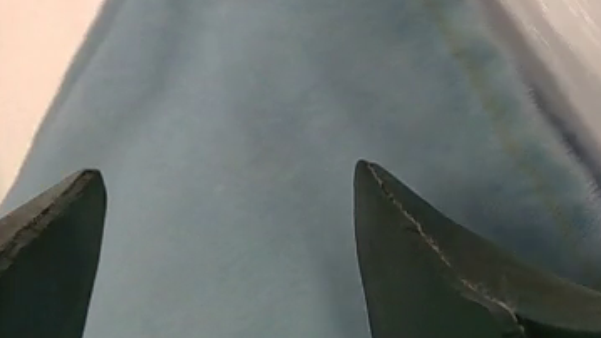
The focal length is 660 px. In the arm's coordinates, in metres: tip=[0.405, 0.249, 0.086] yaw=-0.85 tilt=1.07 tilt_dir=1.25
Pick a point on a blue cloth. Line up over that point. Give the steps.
Blue cloth: pixel (282, 74)
Going straight down, the gripper lands at: (358, 159)
Error right in the image ≈ -0.026 m
Error up in the image ≈ 0.025 m
Image right, in the arm's axes = (cos(yaw), sin(yaw)) = (cos(-0.85), sin(-0.85)) = (0.660, -0.751)
Image up, in the arm's axes = (-sin(yaw), cos(yaw)) = (0.751, 0.660)
Move = error right × image right + error up × image up = -0.026 × (0.660, -0.751) + 0.025 × (0.751, 0.660) = (0.002, 0.036) m
New position = tip + move = (0.405, 0.249) + (0.002, 0.036) = (0.407, 0.285) m
Length of the move = √(0.002² + 0.036²) = 0.036 m
Already lined up (within 0.02 m)? 0.036 ≥ 0.02, so no
